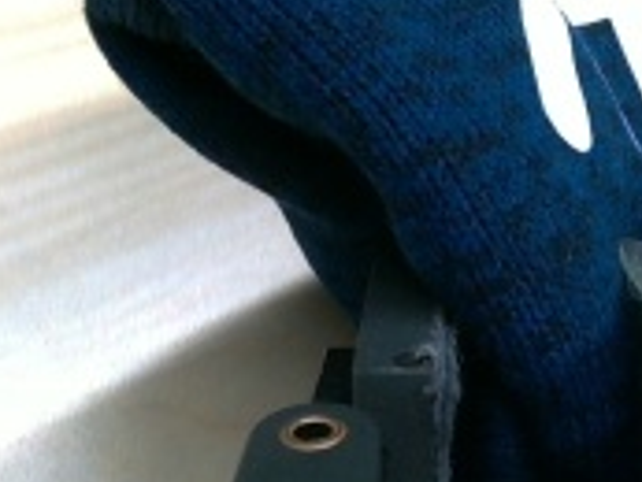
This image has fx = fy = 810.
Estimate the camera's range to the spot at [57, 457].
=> ~5.5 in
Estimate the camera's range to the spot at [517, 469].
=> ~3.3 in
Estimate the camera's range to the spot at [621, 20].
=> ~4.4 in
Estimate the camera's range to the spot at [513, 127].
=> ~3.3 in
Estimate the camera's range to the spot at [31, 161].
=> ~6.7 in
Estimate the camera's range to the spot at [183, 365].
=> ~6.1 in
